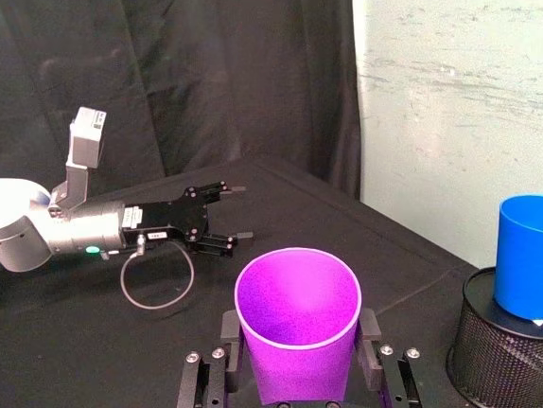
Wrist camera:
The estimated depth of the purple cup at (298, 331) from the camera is 0.18 m.
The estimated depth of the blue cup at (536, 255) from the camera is 0.25 m.
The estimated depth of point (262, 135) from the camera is 0.93 m.
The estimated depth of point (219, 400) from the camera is 0.12 m.
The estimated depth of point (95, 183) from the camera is 0.81 m.
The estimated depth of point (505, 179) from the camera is 0.69 m.
